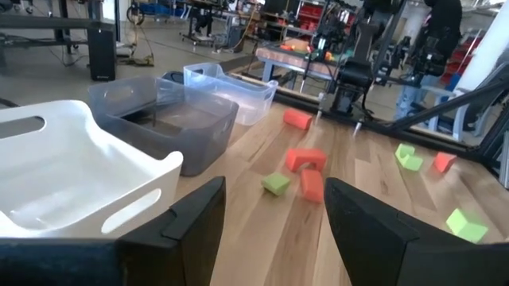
Operator: If I wanted my jaws lined up with the red block near 301,156, how far would I slide sideways (millimeters)? Use a full sentence.
Robot: Lining my fingers up with the red block near 301,156 takes a sideways move of 63mm right.
Operator: Robot, how far are your fingertips from the green block near 467,227 (millimeters)? Use a full sentence.
Robot: The green block near 467,227 sits 391mm from the gripper's fingertips.
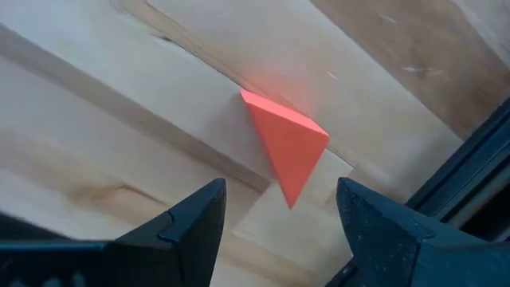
Operator: If I wanted my jaws lined up with the red wedge-shaped block, how far would I slide sideways (millimeters)? Use a full sentence.
Robot: Lining my fingers up with the red wedge-shaped block takes a sideways move of 5mm right.
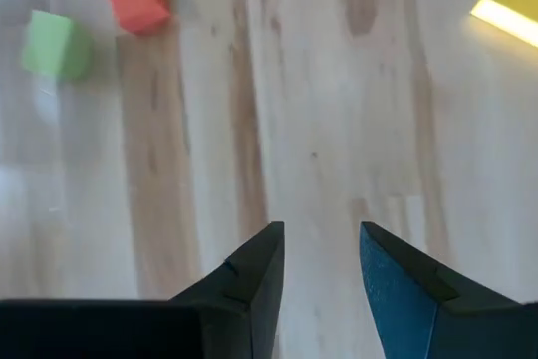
Operator: If I wanted my jaws lined up with the green block near 57,53, how far would I slide sideways (millimeters)? Use a full sentence.
Robot: Lining my fingers up with the green block near 57,53 takes a sideways move of 153mm left.
